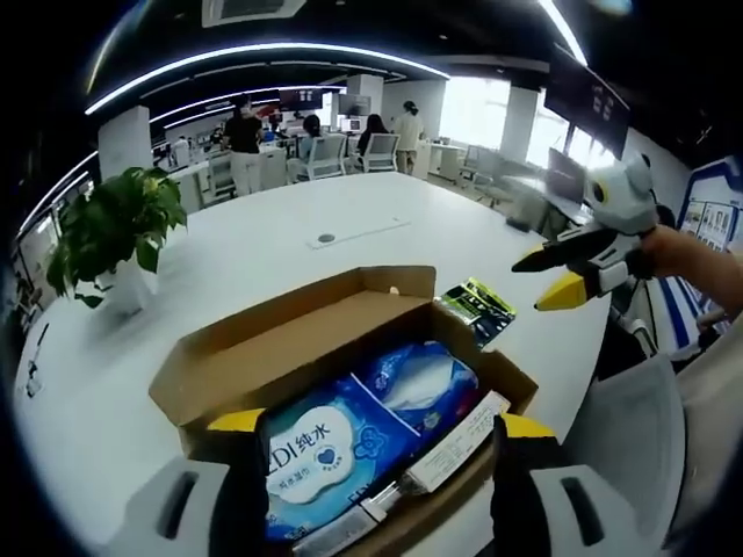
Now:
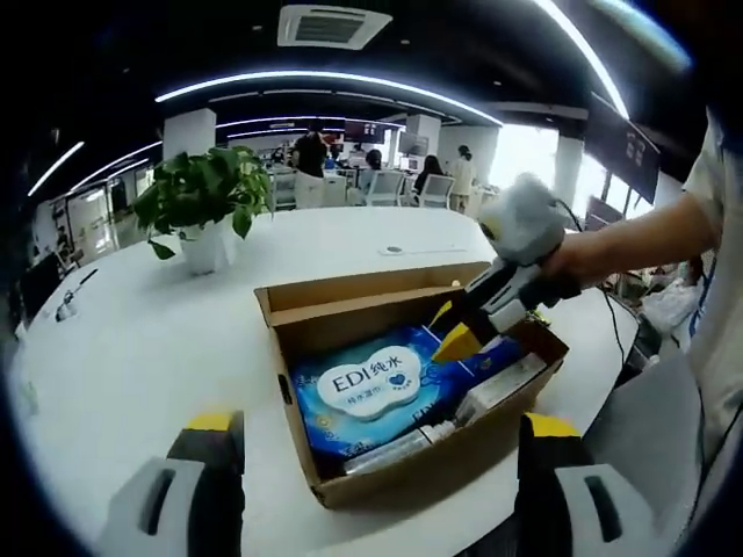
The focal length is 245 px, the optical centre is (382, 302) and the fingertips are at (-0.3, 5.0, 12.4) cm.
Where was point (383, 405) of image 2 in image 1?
[316, 489]
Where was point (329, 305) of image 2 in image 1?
[245, 352]
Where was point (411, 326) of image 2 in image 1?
[337, 379]
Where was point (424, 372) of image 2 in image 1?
[358, 438]
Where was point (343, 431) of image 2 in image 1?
[284, 514]
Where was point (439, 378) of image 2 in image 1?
[375, 449]
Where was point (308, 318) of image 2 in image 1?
[217, 397]
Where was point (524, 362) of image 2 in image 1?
[481, 410]
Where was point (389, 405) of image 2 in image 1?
[322, 488]
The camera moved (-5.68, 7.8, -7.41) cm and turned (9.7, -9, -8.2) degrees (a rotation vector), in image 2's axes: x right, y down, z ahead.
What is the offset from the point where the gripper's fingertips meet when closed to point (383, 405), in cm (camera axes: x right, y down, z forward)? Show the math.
Match in image 1: (316, 489)
Lens distortion: too large to triangulate
Depth by eye: about 20.9 cm
Right of the camera: about 0.1 cm
Down from the camera: about 9.3 cm
From the fingertips = (right, down, depth) - fingertips = (0.1, 9.3, 20.9) - (-0.3, 5.0, 12.4) = (0.4, 4.3, 8.5) cm
Would the fingertips close on that exact spot? no
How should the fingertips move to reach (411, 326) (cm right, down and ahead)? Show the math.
Match in image 1: (337, 379)
Lens distortion: small
Without the rotation = (337, 379) rotated by (-9.7, 9, 8.2) degrees = (360, 420)
Parallax in y = 420 - 326 = 94 px
Pixels from centre = 420 - 302 = 118 px
Depth = (focal length * move down - pixels from centre * move ahead) / parallax = (245 * 7.8 - 118 * (-7.41)) / 94 = (1911 - (-874.38)) / 94 = 2785.38 / 94 = 29.6 cm
Right of the camera = (x - centre x) * depth / focal length = (411 - 382) * 29.6 / 245 = 3.5 cm
Down from the camera = (y - centre y) * depth / focal length = (326 - 302) * 29.6 / 245 = 2.9 cm
From the fingertips = (right, down, depth) - fingertips = (3.5, 2.9, 29.6) - (-0.3, 5.0, 12.4) = (3.8, -2.1, 17.2) cm
Would the fingertips close on that exact spot? no
